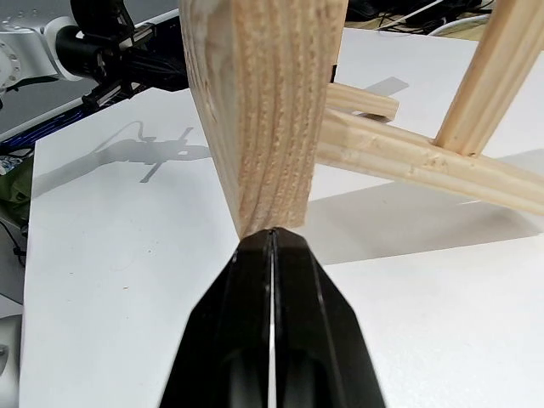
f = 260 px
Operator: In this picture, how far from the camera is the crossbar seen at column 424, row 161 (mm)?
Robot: 140 mm.
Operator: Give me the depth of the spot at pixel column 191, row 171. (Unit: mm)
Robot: 349 mm.
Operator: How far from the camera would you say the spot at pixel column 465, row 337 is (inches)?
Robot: 6.2 in.
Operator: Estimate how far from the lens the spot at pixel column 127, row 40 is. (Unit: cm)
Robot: 25.6 cm.
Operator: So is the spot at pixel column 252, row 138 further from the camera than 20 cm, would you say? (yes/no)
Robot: No.
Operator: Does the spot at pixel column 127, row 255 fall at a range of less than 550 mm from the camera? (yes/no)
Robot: Yes.
